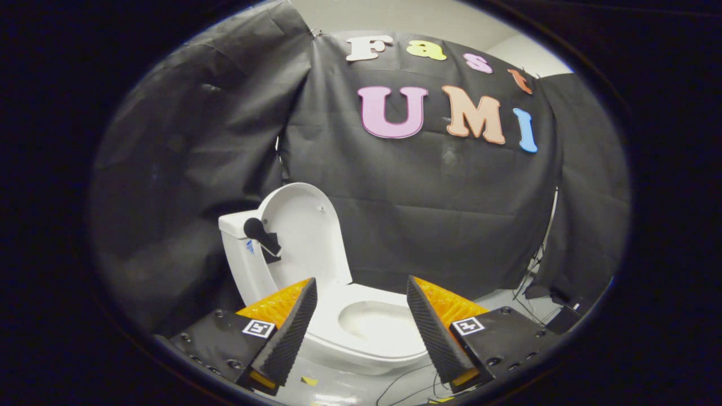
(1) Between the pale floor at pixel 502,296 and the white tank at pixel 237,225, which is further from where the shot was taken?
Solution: The pale floor
